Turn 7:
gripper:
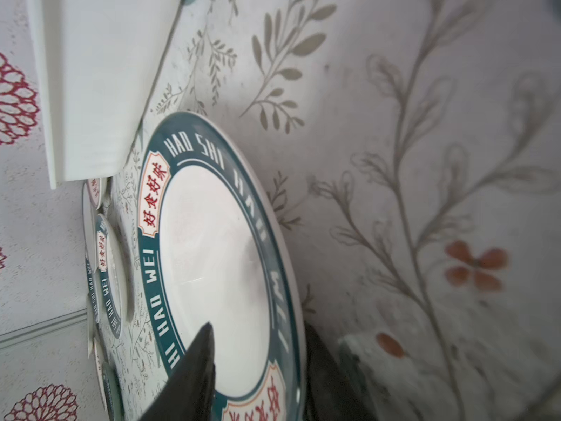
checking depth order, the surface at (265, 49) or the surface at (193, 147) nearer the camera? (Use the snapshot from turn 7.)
The surface at (265, 49).

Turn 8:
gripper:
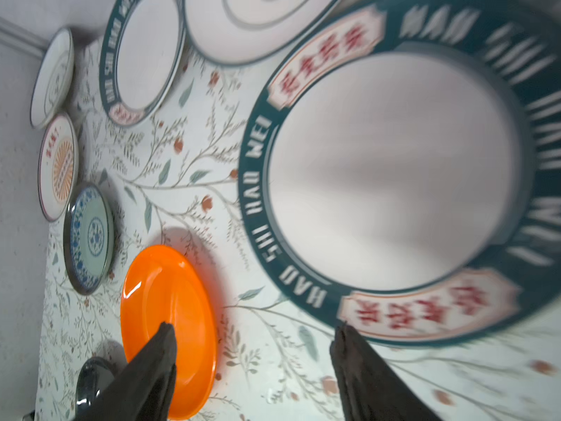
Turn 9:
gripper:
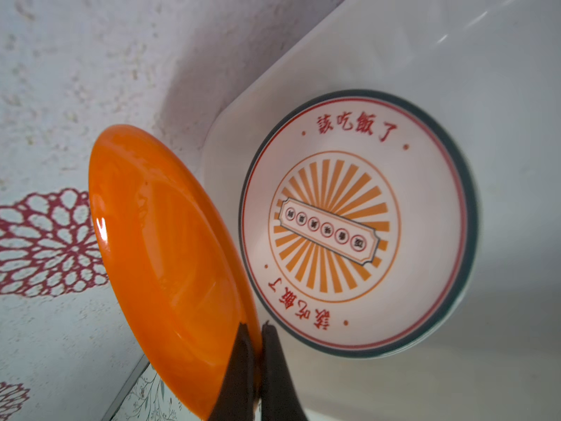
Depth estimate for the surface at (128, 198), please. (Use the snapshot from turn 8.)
About 28.9 cm.

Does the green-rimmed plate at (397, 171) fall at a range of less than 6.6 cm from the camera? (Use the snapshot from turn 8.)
No.

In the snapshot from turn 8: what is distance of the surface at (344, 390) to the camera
About 9.5 cm.

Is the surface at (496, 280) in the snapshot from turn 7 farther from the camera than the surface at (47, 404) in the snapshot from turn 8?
No.

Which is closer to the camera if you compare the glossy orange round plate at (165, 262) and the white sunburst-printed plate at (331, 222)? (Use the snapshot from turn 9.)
The glossy orange round plate.

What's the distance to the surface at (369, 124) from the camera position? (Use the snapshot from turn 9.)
About 17.3 cm.

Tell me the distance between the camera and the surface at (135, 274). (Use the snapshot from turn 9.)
About 14.9 cm.

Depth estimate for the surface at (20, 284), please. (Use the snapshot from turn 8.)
About 44.6 cm.

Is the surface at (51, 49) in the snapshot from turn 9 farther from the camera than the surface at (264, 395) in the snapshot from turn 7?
Yes.

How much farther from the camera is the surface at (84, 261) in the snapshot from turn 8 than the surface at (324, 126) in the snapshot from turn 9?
14.0 cm.

